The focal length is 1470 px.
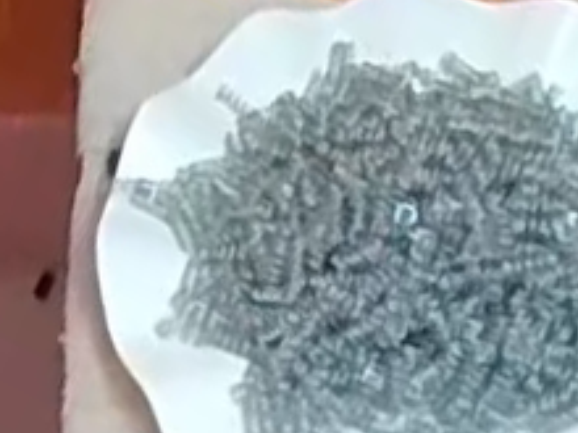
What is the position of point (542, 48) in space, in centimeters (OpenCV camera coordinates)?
(7.6, -5.0, 45.3)

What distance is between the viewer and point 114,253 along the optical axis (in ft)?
1.30

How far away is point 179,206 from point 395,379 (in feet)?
0.26

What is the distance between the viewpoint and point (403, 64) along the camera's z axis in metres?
0.45

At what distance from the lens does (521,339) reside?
1.263 feet

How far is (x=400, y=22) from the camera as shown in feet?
1.50

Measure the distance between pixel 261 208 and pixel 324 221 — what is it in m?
0.02

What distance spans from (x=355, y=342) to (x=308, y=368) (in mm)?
14

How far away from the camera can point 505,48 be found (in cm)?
45.5

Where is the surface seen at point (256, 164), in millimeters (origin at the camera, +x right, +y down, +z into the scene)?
(-10, -15, 423)

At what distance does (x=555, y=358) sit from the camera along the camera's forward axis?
38.5 centimetres

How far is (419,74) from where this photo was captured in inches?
17.61

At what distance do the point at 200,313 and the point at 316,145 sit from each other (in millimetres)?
58

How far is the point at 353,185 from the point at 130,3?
13.3 cm

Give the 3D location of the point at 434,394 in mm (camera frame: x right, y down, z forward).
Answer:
(38, 47, 386)

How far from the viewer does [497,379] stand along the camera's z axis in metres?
0.39

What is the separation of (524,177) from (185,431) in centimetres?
10.9

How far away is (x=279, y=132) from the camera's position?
42.8 centimetres
